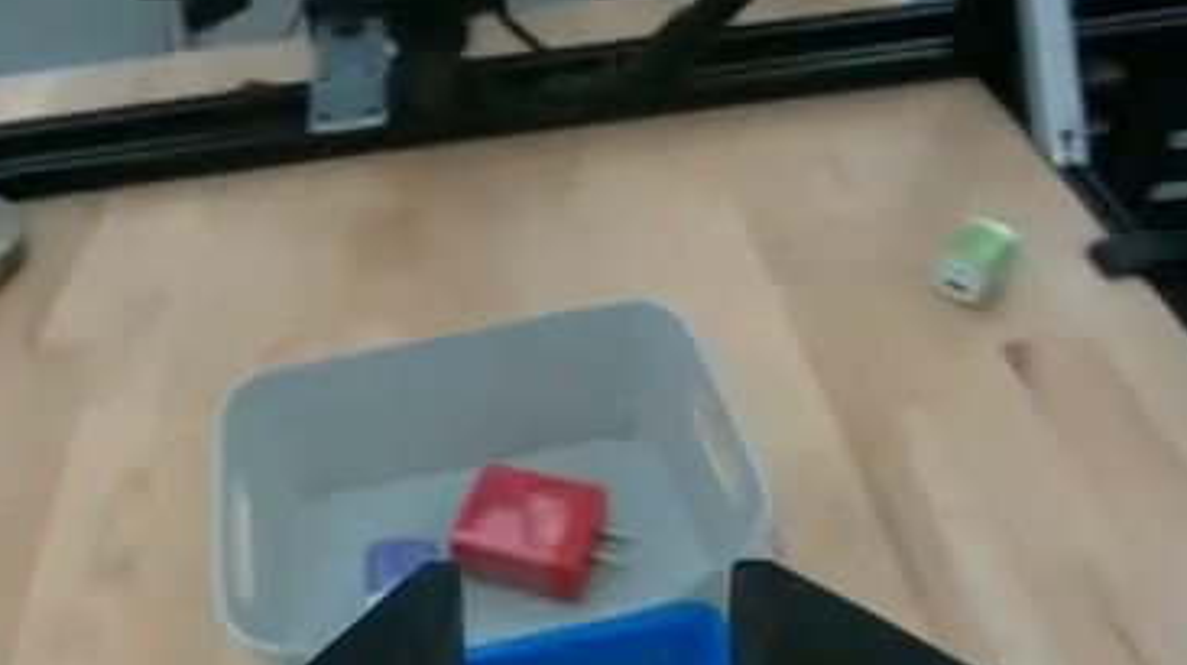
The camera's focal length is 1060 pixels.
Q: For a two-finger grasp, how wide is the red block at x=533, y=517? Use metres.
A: My estimate is 0.058 m.
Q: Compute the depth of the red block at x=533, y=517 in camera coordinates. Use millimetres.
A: That's 434 mm.
